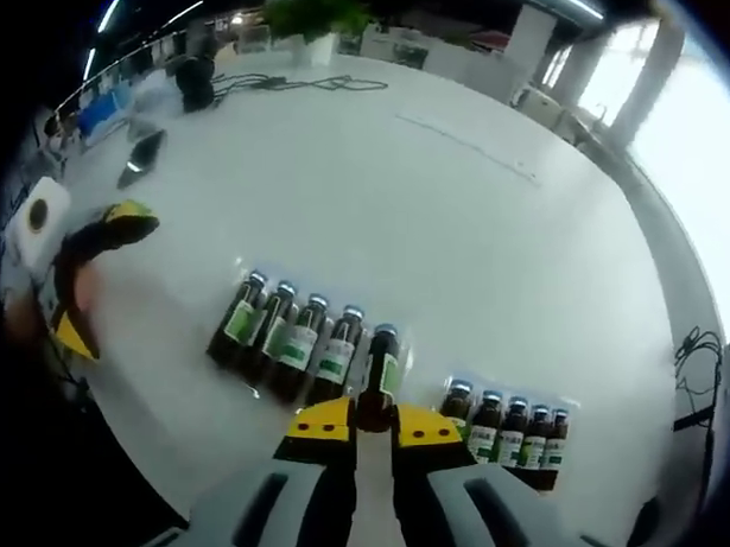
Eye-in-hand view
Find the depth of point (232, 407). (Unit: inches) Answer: 5.1 inches
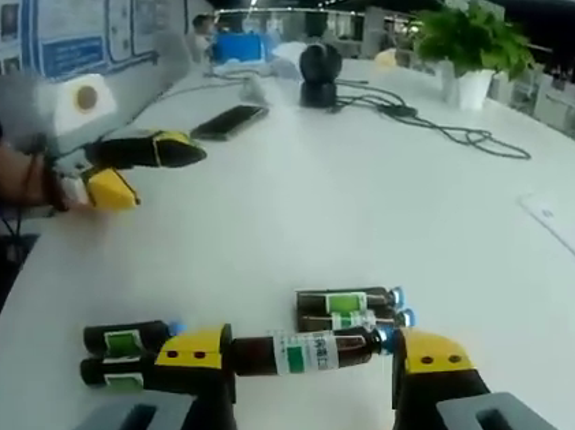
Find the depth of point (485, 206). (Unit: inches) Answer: 11.1 inches
